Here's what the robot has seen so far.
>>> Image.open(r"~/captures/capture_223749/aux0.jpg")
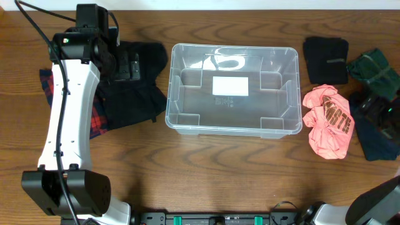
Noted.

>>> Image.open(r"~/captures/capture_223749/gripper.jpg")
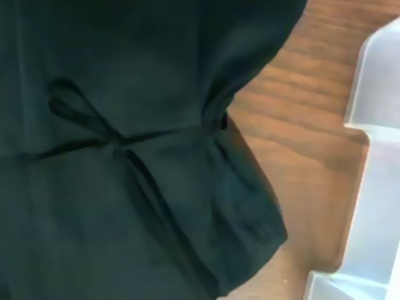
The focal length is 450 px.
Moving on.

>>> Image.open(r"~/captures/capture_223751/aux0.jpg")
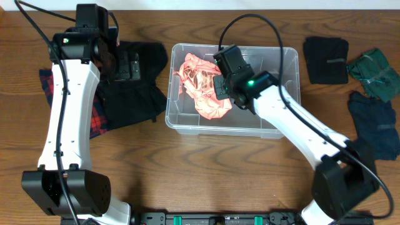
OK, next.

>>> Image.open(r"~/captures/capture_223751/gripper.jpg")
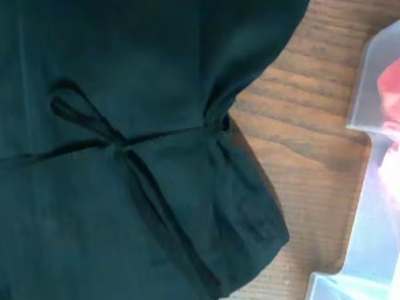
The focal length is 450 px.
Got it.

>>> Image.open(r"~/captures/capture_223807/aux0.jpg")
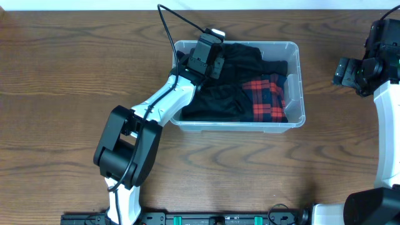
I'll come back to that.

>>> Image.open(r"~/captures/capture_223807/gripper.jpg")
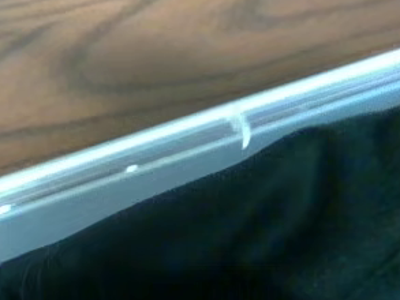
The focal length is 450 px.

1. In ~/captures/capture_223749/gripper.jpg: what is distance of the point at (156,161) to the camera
25.7 centimetres
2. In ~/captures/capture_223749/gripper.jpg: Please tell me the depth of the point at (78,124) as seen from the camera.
24.8 centimetres
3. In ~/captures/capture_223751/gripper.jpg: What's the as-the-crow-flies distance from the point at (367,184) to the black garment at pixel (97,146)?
18.9 centimetres
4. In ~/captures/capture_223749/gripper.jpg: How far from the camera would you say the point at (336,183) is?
32.8 centimetres
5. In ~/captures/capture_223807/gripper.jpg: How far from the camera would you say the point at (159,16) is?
27.0 centimetres
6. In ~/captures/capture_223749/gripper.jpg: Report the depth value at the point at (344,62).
32.6 centimetres
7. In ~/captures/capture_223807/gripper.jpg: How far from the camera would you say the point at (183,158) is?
23.4 centimetres
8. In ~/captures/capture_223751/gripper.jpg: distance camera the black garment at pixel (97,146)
25.2 centimetres
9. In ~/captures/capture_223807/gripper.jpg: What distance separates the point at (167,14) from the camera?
27.1 centimetres
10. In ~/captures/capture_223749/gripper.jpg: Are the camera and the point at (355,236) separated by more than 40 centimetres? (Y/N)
N
